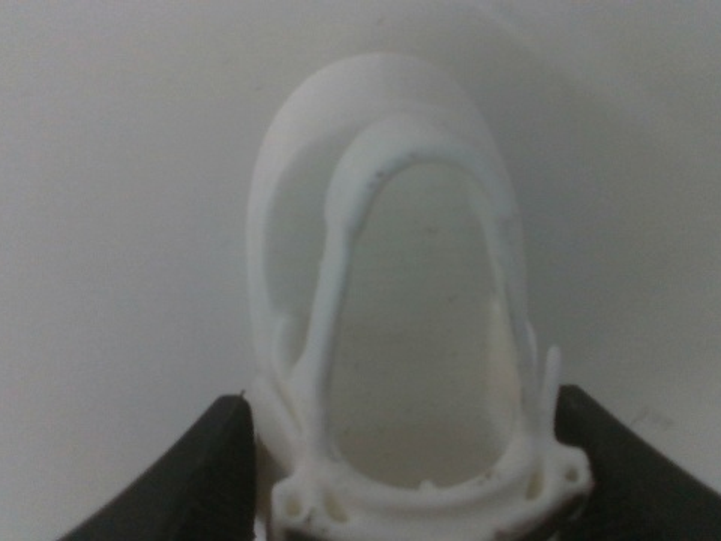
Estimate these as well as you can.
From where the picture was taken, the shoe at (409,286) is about 0.15 meters away.
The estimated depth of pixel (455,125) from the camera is 0.14 meters.
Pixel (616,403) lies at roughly 0.15 meters from the camera.
